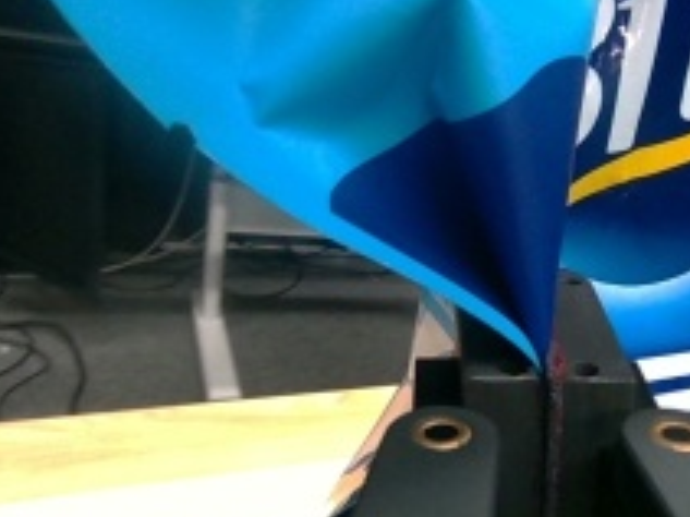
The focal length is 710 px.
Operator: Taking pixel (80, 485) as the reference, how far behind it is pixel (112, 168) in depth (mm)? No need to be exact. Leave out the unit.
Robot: 1416
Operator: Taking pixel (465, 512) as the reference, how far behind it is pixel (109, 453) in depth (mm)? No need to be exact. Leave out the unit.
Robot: 391
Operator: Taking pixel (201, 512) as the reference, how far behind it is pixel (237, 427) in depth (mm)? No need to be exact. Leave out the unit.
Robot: 84
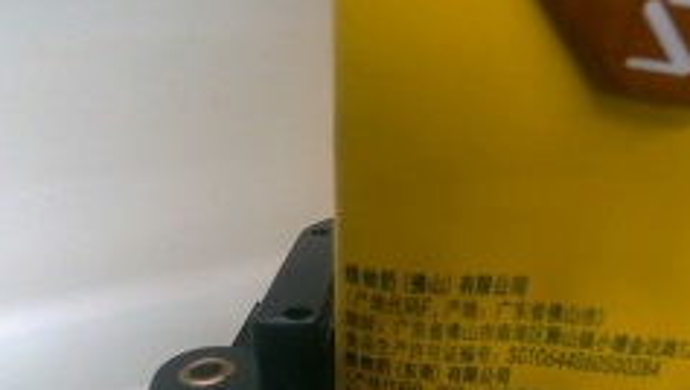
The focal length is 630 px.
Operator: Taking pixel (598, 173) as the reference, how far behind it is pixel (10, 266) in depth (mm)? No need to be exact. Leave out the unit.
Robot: 77
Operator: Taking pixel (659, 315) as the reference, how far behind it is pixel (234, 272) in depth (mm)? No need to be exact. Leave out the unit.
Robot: 89
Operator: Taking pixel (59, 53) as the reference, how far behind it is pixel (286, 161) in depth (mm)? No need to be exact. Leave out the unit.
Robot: 26
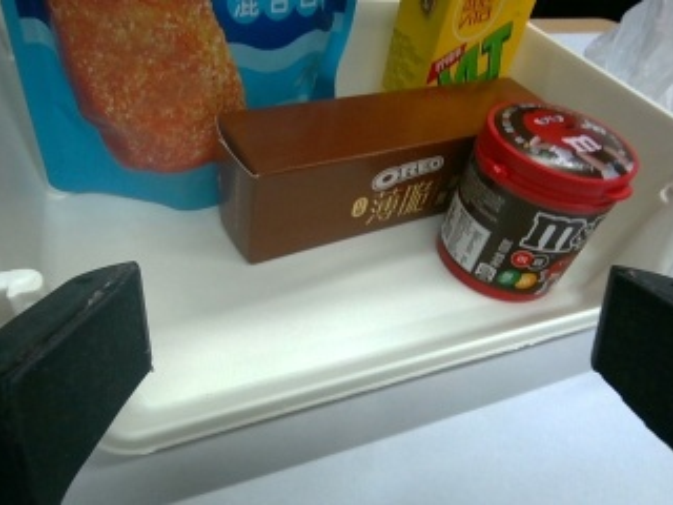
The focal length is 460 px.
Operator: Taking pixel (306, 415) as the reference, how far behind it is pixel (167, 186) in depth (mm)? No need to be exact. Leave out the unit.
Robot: 55
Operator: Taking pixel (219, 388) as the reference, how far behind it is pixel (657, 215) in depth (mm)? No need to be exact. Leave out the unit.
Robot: 35
